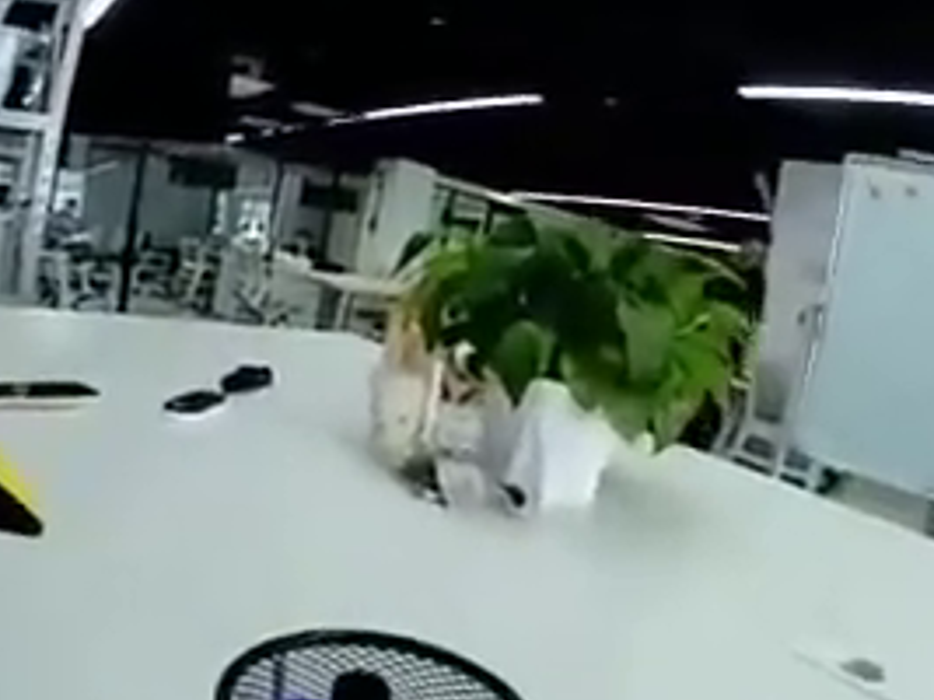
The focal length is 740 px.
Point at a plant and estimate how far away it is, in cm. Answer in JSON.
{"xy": [606, 313], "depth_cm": 66.3}
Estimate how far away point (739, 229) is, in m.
4.891
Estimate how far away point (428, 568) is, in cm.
55.3
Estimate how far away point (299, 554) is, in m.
0.532
